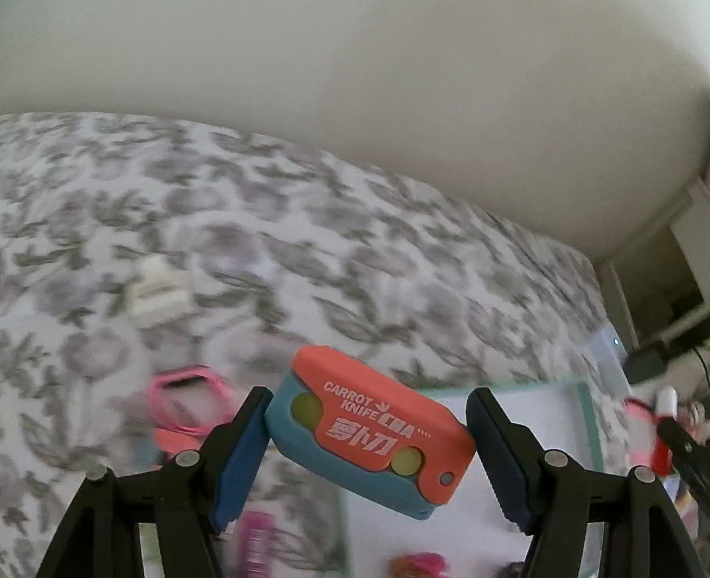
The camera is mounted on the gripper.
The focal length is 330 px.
Q: how far away is the surface at (246, 183) from the surface at (447, 513)
Use inches.
A: Close to 15.0 inches.
Q: between the surface at (626, 142) and the surface at (108, 400) which is further from camera
A: The surface at (626, 142) is farther.
Q: What's farther from the viewpoint: the surface at (447, 513) or the surface at (641, 358)?
A: The farther one is the surface at (641, 358).
Q: What's the range from the camera to the surface at (201, 233)? Use inches.
A: Estimated at 11.5 inches.
Q: distance from camera to the surface at (246, 183)? Use inches.
A: Around 13.6 inches.
Q: So how far away from us is the surface at (645, 369) in this picture? Use inches.
A: The depth is 12.2 inches.
